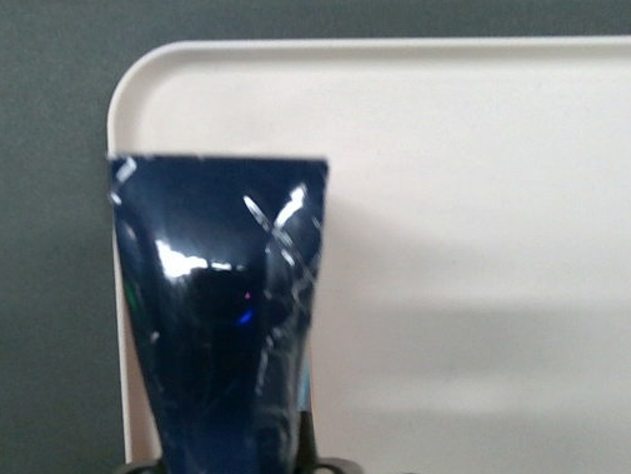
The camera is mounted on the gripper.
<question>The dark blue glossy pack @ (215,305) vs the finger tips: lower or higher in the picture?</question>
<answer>higher</answer>
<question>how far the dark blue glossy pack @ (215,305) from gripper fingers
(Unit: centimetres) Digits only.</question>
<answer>8.8</answer>
